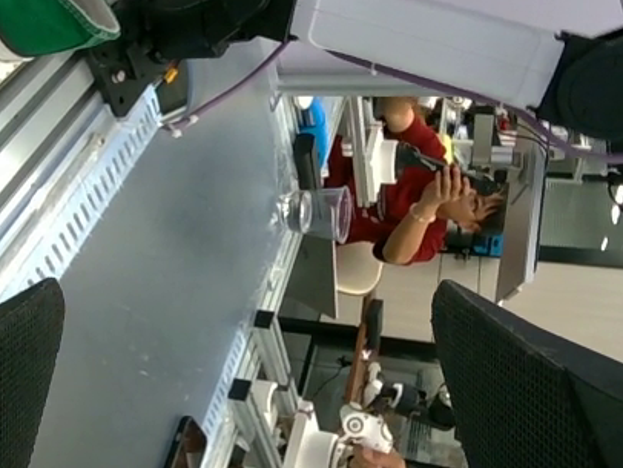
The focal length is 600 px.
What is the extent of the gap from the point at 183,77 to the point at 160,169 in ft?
0.334

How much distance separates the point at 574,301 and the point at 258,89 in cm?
397.1

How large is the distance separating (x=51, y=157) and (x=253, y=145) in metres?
0.413

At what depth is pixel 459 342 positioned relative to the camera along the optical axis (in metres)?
0.132

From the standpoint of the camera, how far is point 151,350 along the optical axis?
56.7 centimetres

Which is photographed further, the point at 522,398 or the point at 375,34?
the point at 375,34

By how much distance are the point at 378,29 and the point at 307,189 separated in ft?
1.883

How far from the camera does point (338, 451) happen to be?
992 mm

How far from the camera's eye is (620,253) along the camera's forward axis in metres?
4.308

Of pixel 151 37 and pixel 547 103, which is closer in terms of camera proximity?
pixel 547 103

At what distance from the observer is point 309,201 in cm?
98.0

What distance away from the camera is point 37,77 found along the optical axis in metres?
0.389

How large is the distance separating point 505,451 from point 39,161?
0.372 metres

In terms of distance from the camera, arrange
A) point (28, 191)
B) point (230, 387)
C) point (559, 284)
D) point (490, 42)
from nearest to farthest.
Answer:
1. point (28, 191)
2. point (490, 42)
3. point (230, 387)
4. point (559, 284)

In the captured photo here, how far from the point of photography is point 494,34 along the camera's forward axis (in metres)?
0.425

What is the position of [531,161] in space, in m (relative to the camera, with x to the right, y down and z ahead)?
(0.357, -0.118, 1.009)

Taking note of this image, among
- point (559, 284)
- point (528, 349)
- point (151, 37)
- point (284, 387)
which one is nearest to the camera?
point (528, 349)

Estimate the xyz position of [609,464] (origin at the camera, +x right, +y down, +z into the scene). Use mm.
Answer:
(37, 29, 79)

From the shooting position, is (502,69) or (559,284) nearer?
(502,69)

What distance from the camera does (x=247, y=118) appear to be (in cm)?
77.6

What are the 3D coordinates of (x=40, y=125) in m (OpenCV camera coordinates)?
(-0.186, -0.075, 0.396)

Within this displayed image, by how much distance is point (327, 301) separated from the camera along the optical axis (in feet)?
5.675

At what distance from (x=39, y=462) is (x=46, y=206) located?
184mm
